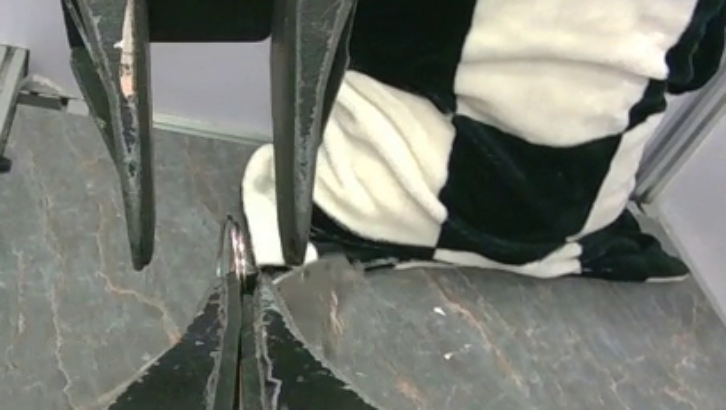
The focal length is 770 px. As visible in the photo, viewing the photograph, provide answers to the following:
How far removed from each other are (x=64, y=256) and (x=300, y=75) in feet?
1.468

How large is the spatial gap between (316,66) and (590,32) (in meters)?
0.423

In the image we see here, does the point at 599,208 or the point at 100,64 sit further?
the point at 599,208

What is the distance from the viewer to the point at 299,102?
0.578ft

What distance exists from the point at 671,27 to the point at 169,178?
0.410 metres

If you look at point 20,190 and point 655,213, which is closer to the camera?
point 20,190

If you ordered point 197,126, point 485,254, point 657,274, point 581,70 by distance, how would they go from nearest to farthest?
1. point 581,70
2. point 485,254
3. point 197,126
4. point 657,274

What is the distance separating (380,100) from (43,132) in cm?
30.0

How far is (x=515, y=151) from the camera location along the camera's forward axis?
628mm

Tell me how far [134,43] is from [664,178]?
2.844 ft

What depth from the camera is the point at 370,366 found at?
23.54 inches

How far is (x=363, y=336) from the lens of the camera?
2.026ft

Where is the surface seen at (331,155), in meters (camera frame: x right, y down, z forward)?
(-0.030, -0.042, 0.657)

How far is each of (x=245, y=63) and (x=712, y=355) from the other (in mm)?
523

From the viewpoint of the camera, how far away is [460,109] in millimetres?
610

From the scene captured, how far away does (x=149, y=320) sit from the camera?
1.802 ft

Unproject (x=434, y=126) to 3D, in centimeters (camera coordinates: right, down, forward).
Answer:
(5.3, -6.2, 62.0)

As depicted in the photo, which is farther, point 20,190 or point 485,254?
point 485,254

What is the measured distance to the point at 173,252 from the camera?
1.988ft

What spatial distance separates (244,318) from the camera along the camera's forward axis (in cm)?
11.8

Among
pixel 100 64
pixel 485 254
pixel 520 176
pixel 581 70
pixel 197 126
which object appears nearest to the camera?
pixel 100 64

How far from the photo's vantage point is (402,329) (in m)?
0.639

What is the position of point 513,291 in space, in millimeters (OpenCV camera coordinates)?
(133, 79, 725)
